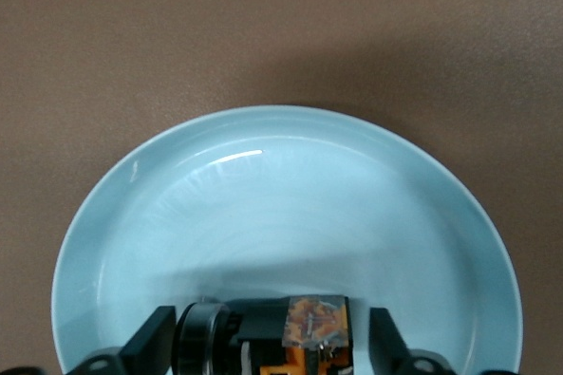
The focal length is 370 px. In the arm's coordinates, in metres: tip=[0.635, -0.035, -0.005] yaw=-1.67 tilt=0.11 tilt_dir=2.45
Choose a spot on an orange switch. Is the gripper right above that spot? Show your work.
Orange switch: at (299, 352)
Going straight down, the gripper lands at: (272, 331)
Error right in the picture ≈ 0.014 m
Error up in the picture ≈ 0.012 m (measured in the arm's xy plane; from this camera angle, the point appears below the landing spot)
Picture right, in the arm's axes = (cos(yaw), sin(yaw)) = (cos(-1.67), sin(-1.67)) = (-0.099, -0.995)
Picture up, in the arm's axes = (-sin(yaw), cos(yaw)) = (0.995, -0.099)
Move = error right * picture right + error up * picture up = 0.014 * (-0.099, -0.995) + 0.012 * (0.995, -0.099) = (0.011, -0.015) m
New position = tip + move = (0.635, -0.035) + (0.011, -0.015) = (0.646, -0.050) m
Length of the move = sqrt(0.011^2 + (-0.015)^2) = 0.019 m
Lined up (within 0.02 m)? 0.019 < 0.02, so yes
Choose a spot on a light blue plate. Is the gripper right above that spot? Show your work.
Light blue plate: at (273, 149)
Going straight down, the gripper lands at: (272, 331)
Error right in the picture ≈ 0.005 m
Error up in the picture ≈ 0.082 m
Picture right, in the arm's axes = (cos(yaw), sin(yaw)) = (cos(-1.67), sin(-1.67)) = (-0.099, -0.995)
Picture up, in the arm's axes = (-sin(yaw), cos(yaw)) = (0.995, -0.099)
Move = error right * picture right + error up * picture up = 0.005 * (-0.099, -0.995) + 0.082 * (0.995, -0.099) = (0.081, -0.013) m
New position = tip + move = (0.635, -0.035) + (0.081, -0.013) = (0.716, -0.048) m
Length of the move = sqrt(0.081^2 + (-0.013)^2) = 0.082 m
Lined up (within 0.02 m)? 0.082 >= 0.02, so no
